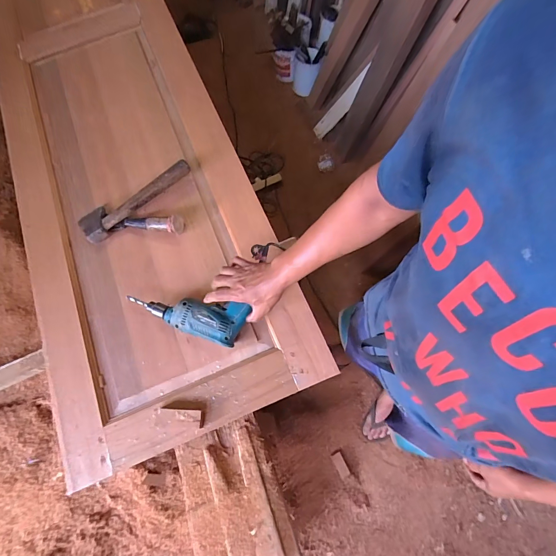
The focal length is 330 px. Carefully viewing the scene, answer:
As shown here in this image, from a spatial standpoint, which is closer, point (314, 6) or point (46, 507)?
point (46, 507)

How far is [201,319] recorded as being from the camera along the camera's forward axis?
0.703 meters

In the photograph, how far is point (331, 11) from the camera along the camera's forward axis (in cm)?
202.3

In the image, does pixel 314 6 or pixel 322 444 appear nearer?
pixel 322 444

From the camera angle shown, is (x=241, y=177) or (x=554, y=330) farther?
(x=241, y=177)

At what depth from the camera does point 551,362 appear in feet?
0.753

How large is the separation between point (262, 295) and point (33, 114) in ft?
3.181

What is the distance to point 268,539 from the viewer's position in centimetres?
65.6

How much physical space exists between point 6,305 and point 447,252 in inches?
41.78

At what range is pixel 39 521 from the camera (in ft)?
3.146

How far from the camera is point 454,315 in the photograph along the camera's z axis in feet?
0.956

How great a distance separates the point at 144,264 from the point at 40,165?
1.480 feet

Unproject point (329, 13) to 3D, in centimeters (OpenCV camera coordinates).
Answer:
(31.9, -163.6, 202.8)

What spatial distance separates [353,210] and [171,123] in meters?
0.725

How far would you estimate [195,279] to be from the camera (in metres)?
0.793

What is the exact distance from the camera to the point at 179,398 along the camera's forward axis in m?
0.697

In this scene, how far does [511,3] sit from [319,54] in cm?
201.5

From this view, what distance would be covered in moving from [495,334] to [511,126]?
0.152m

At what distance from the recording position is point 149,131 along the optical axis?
0.954m

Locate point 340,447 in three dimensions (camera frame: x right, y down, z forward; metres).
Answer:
(0.247, 0.668, 1.292)

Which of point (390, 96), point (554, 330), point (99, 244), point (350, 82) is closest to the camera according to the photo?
point (554, 330)

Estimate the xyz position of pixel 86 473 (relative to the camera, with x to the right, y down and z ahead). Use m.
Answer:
(-0.391, 0.399, 0.671)

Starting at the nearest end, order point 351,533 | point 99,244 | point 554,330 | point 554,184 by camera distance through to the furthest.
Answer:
1. point 554,184
2. point 554,330
3. point 99,244
4. point 351,533
